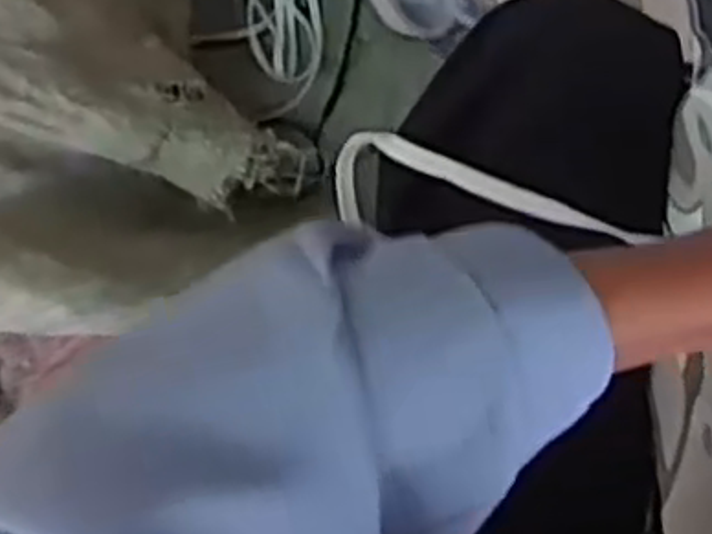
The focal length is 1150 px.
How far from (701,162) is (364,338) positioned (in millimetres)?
192

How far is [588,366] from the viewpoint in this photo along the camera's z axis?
341 mm

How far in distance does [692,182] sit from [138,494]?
0.26 m

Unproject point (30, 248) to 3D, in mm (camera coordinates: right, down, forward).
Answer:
(-182, -13, 715)

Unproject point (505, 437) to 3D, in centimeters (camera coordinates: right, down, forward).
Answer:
(4.5, 5.0, 34.5)

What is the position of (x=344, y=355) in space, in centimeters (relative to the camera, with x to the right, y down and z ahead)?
(-0.2, 2.3, 31.4)

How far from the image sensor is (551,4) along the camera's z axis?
19.00 inches

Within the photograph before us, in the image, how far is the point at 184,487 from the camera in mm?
294

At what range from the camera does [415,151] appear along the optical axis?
49.8 centimetres

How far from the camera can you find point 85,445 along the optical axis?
301 mm

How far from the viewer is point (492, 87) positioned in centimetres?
48.7

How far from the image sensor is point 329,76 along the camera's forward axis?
87.3 cm

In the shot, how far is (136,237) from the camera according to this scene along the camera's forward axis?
786 mm

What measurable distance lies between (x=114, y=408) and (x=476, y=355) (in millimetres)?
94

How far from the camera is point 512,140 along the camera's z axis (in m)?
0.47

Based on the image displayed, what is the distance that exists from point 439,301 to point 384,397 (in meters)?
0.03
